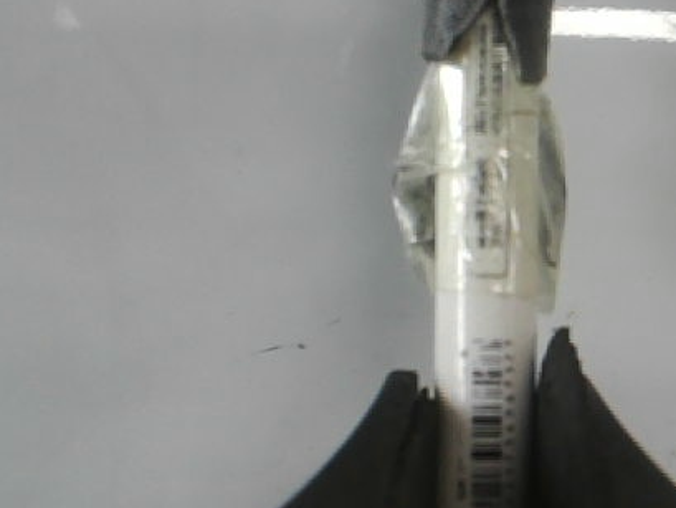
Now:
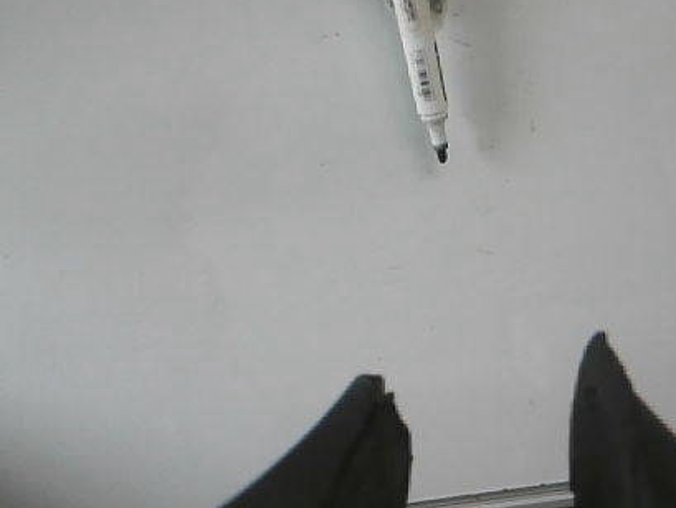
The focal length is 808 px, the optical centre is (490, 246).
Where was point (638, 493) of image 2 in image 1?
on the gripper
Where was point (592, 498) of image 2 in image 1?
on the gripper
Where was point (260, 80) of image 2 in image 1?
[161, 465]
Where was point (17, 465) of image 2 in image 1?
out of view
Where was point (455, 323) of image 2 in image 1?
out of view
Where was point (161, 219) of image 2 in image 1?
out of view
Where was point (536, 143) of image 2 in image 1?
out of view
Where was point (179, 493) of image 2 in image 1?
out of view
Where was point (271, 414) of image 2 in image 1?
out of view
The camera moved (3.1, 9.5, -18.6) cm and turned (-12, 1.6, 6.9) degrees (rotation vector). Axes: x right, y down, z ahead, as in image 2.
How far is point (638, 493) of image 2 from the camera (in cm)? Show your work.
Match in image 1: it moves with the camera, so can't triangulate
Estimated depth ~ 8.8 cm
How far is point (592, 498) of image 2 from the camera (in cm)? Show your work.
Match in image 1: it moves with the camera, so can't triangulate
Estimated depth ~ 10.6 cm
